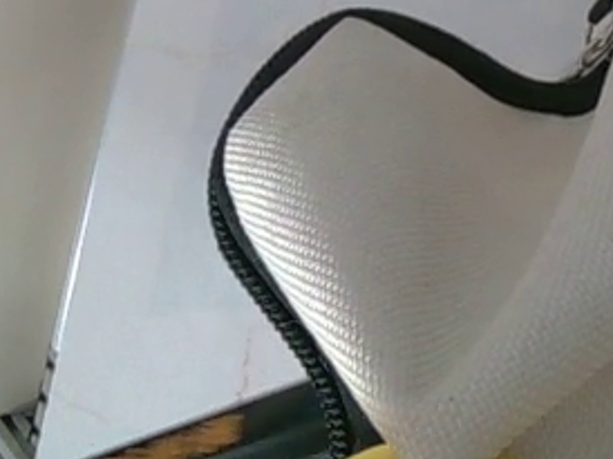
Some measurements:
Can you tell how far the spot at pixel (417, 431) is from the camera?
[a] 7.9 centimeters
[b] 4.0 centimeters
[a]
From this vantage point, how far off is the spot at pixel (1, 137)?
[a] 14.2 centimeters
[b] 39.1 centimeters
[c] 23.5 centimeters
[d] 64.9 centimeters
[d]
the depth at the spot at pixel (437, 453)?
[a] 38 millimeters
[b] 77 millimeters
[b]
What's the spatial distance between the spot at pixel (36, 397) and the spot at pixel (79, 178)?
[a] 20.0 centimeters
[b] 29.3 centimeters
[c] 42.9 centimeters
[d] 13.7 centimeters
[a]
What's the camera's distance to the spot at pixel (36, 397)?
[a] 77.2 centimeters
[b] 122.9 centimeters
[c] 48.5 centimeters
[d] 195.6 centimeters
[a]
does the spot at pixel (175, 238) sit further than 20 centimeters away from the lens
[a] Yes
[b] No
[a]
